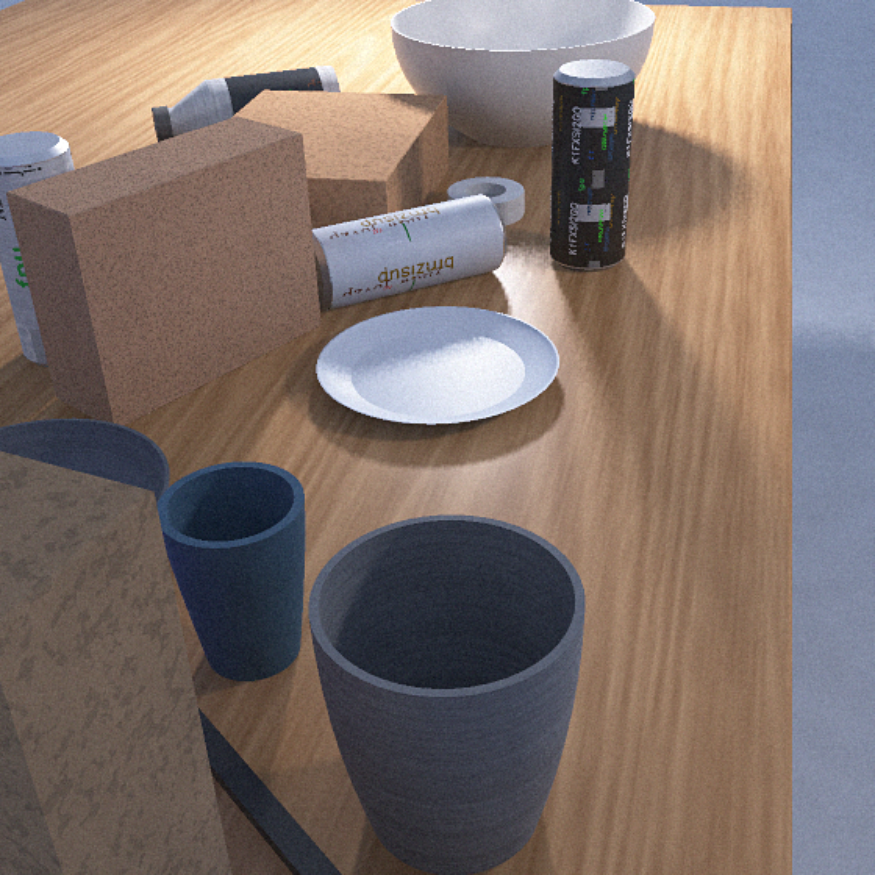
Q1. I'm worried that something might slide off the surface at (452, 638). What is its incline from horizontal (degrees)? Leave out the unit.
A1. 82

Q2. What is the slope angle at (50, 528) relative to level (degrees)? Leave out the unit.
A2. 0

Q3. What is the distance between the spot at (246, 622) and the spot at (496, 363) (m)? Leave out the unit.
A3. 0.289

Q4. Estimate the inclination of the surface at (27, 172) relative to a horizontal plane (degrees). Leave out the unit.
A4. 89

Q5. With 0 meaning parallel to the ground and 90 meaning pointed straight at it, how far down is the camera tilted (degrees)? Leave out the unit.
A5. 32

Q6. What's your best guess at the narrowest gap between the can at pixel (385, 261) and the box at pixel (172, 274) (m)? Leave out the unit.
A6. 0.007

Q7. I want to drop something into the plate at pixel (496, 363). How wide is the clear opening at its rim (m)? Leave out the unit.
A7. 0.141

